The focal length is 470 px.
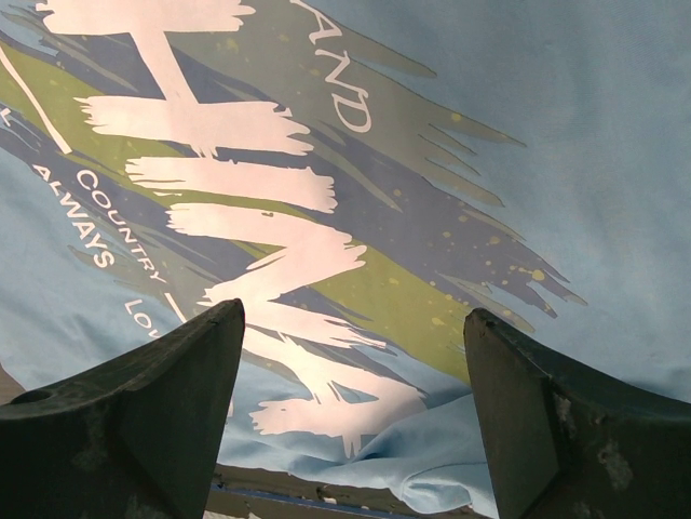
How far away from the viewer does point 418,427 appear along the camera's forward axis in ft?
0.776

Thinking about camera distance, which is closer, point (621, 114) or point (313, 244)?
point (621, 114)

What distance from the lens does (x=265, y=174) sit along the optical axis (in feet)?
0.675

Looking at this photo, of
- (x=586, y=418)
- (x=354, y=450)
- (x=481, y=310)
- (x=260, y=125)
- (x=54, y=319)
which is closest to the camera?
(x=586, y=418)

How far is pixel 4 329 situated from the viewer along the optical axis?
1.283ft

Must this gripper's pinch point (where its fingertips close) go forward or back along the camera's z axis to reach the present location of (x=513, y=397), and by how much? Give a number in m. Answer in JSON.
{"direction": "back", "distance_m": 0.050}

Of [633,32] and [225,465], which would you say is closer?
[633,32]

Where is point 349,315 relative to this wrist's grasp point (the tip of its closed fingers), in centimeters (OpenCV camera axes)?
(0.0, 1.1, 8.5)

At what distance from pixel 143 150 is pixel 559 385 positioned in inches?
8.31

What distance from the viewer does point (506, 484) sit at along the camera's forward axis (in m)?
0.105

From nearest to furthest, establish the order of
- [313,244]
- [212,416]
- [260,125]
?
1. [212,416]
2. [260,125]
3. [313,244]

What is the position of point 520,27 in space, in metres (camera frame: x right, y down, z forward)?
(0.053, -0.070, 0.139)

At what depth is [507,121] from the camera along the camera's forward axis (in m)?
0.156

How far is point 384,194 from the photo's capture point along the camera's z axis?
18.9 centimetres

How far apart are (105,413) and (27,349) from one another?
0.408 m

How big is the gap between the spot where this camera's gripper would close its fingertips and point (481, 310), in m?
0.040

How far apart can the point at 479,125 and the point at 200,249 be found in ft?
0.518

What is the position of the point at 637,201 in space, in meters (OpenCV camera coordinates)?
(0.099, -0.020, 0.154)

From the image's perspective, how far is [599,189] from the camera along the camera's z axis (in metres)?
0.156

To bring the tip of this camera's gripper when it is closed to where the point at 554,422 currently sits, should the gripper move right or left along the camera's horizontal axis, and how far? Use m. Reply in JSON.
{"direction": "right", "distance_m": 0.034}

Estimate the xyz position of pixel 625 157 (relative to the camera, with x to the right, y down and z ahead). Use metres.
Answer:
(0.091, -0.033, 0.148)

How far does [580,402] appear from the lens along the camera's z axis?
7.2 centimetres

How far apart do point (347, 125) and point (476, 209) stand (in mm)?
59

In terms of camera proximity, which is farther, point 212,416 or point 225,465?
point 225,465

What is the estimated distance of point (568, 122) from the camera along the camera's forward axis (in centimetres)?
14.9

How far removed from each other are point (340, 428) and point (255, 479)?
0.144m

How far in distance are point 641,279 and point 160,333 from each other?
26.9 centimetres
